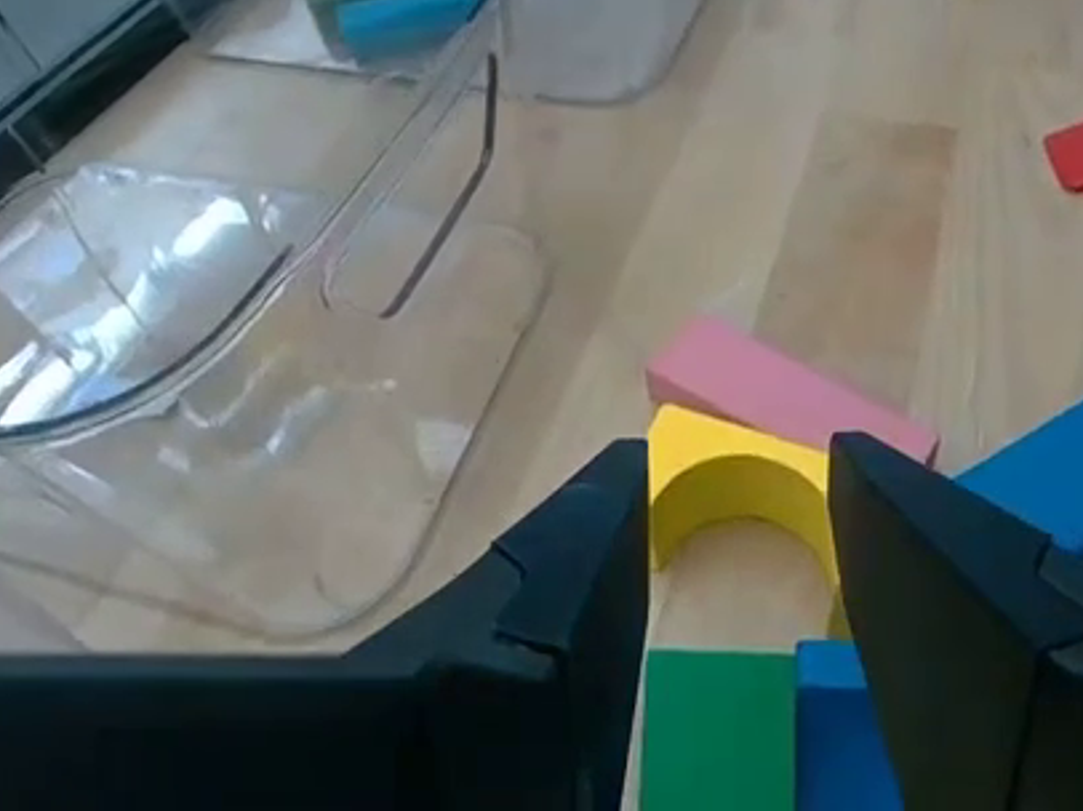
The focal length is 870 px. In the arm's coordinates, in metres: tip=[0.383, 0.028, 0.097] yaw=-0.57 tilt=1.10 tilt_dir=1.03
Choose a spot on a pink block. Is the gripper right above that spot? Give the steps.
Pink block: pixel (788, 393)
Going straight down, the gripper lands at: (736, 706)
Error right in the picture ≈ 0.018 m
Error up in the picture ≈ 0.078 m
Picture right, in the arm's axes = (cos(yaw), sin(yaw)) = (cos(-0.57), sin(-0.57)) = (0.842, -0.540)
Picture up, in the arm's axes = (-sin(yaw), cos(yaw)) = (0.540, 0.842)
Move = error right * picture right + error up * picture up = 0.018 * (0.842, -0.540) + 0.078 * (0.540, 0.842) = (0.057, 0.056) m
Goal = tip + move = (0.383, 0.028) + (0.057, 0.056) = (0.440, 0.084) m
Distance to move = sqrt(0.057^2 + 0.056^2) = 0.080 m
Lined up (within 0.02 m)? 0.080 >= 0.02, so no
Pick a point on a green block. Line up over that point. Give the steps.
Green block: pixel (713, 718)
Going straight down, the gripper lands at: (736, 706)
Error right in the picture ≈ -0.005 m
Error up in the picture ≈ -0.002 m
Picture right, in the arm's axes = (cos(yaw), sin(yaw)) = (cos(-0.57), sin(-0.57)) = (0.842, -0.540)
Picture up, in the arm's axes = (-sin(yaw), cos(yaw)) = (0.540, 0.842)
Move = error right * picture right + error up * picture up = -0.005 * (0.842, -0.540) + (-0.002) * (0.540, 0.842) = (-0.005, 0.001) m
Goal = tip + move = (0.383, 0.028) + (-0.005, 0.001) = (0.378, 0.029) m
Distance to move = sqrt((-0.005)^2 + 0.001^2) = 0.005 m
Lined up already (within 0.02 m)? 0.005 < 0.02, so yes
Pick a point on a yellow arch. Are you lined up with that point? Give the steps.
Yellow arch: pixel (734, 492)
Going straight down, the gripper lands at: (736, 706)
Error right in the picture ≈ 0.003 m
Error up in the picture ≈ 0.052 m
Picture right, in the arm's axes = (cos(yaw), sin(yaw)) = (cos(-0.57), sin(-0.57)) = (0.842, -0.540)
Picture up, in the arm's axes = (-sin(yaw), cos(yaw)) = (0.540, 0.842)
Move = error right * picture right + error up * picture up = 0.003 * (0.842, -0.540) + 0.052 * (0.540, 0.842) = (0.031, 0.042) m
Goal = tip + move = (0.383, 0.028) + (0.031, 0.042) = (0.414, 0.070) m
Distance to move = sqrt(0.031^2 + 0.042^2) = 0.052 m
Lined up (within 0.02 m)? 0.052 >= 0.02, so no
